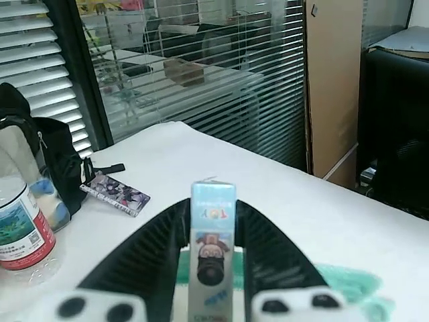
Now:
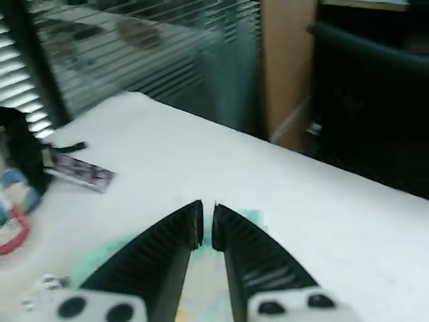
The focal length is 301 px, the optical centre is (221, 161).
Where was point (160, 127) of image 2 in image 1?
[200, 154]
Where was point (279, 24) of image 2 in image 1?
[325, 68]
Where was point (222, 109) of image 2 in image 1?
[261, 149]
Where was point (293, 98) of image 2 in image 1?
[336, 144]
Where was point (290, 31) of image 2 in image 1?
[335, 76]
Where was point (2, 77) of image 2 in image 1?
[52, 94]
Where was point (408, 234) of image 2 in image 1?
out of view
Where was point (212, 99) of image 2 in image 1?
[252, 138]
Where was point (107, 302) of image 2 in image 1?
on the gripper
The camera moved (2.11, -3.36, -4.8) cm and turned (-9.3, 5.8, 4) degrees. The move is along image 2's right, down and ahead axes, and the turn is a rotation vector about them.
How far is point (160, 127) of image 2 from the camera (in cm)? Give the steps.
In image 1: (200, 154)
Lens distortion: small
With the camera's turn undone = (200, 154) rotated by (9.3, -5.8, -4) degrees = (166, 107)
Shift in y = 107 - 127 = -20 px
Pixels from centre = 107 - 161 = -54 px
Depth = (focal length × move down - pixels from centre × move ahead) / shift = (301 × (-3.36) - (-54) × (-4.8)) / (-20) = (-1011.36 - 259.2) / (-20) = -1270.56 / (-20) = 63.5 cm
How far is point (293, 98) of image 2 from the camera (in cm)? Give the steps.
In image 1: (336, 144)
Lens distortion: small
With the camera's turn undone = (336, 144) rotated by (9.3, -5.8, -4) degrees = (301, 89)
Shift in y = 89 - 98 = -9 px, too small to triangulate
Depth ≈ 131.2 cm
